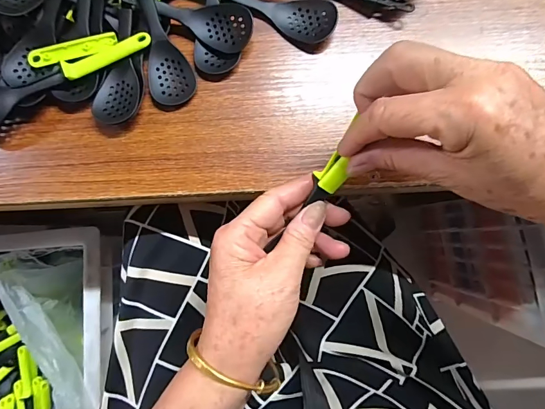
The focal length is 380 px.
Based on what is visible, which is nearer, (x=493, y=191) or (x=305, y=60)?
(x=493, y=191)

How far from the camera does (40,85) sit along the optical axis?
31.0 cm

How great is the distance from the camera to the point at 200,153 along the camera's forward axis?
317 millimetres

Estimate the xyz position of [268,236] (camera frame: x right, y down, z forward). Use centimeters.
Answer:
(-0.4, 2.3, 28.7)

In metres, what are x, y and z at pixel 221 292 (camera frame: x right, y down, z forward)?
(-0.034, 0.056, 0.250)

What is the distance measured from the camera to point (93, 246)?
52.0cm

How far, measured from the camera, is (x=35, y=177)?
319mm

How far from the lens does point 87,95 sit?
1.045 feet

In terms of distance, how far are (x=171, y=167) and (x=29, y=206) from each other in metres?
0.13

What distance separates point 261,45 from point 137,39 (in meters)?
0.11

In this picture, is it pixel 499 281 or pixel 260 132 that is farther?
pixel 499 281

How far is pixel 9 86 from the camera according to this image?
307mm

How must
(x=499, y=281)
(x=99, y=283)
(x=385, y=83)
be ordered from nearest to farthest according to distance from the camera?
(x=385, y=83)
(x=99, y=283)
(x=499, y=281)

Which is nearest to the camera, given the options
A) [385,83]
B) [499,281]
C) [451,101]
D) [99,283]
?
[451,101]

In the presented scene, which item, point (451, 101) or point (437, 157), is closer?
point (451, 101)

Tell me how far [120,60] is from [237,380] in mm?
267

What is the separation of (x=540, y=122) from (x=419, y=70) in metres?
0.06

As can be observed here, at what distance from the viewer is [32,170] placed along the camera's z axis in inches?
12.59

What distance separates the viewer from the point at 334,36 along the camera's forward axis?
1.068 ft

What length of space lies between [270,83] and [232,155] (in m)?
0.07

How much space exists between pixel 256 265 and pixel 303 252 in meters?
0.04

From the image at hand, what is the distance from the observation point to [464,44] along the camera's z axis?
1.047 ft

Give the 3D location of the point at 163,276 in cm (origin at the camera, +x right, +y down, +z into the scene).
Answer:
(-10.7, 6.8, 37.1)
